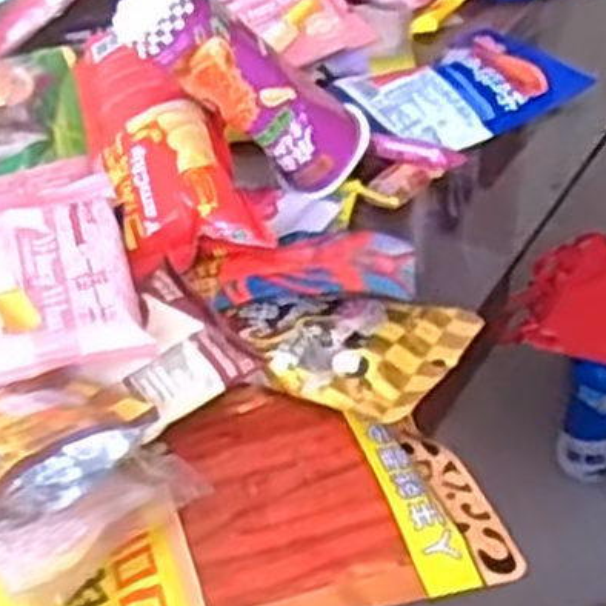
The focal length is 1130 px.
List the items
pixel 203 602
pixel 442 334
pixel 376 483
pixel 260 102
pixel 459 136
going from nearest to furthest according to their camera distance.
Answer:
pixel 203 602 → pixel 376 483 → pixel 442 334 → pixel 260 102 → pixel 459 136

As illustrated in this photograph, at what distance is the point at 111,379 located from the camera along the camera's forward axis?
1.769ft

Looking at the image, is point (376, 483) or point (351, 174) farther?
point (351, 174)

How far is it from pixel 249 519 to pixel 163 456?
57 millimetres

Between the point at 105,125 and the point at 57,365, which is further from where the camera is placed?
the point at 105,125

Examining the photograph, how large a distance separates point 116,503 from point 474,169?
80.0 cm

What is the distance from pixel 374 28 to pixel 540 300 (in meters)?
0.367

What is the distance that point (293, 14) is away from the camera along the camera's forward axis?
856 mm

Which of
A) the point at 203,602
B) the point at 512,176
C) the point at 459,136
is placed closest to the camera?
the point at 203,602

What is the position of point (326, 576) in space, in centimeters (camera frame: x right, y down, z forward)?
(1.0, 11.8, 48.8)

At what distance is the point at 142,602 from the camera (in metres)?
0.478

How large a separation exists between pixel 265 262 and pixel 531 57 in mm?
337

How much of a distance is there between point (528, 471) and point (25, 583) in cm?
72.8

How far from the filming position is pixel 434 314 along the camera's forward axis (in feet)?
2.010

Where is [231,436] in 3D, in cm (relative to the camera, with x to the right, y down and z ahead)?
(-3.5, 6.5, 55.2)

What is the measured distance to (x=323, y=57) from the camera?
2.789 ft

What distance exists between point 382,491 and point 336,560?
0.135 feet

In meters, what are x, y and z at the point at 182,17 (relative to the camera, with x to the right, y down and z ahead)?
(-0.068, -0.160, 0.629)

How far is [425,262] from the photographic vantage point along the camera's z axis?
1.191 m

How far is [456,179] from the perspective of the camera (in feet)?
3.913

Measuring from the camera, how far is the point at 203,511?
1.667 feet

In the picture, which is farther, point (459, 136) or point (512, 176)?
point (512, 176)

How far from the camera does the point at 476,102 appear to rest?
804 millimetres
